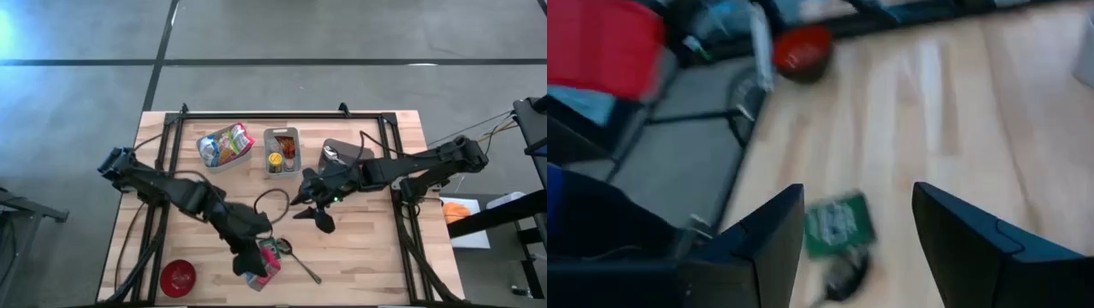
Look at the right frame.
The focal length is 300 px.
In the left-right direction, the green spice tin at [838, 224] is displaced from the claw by 0.009 m to the left.
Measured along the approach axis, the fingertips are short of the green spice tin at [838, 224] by 0.187 m.
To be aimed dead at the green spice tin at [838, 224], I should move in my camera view down.
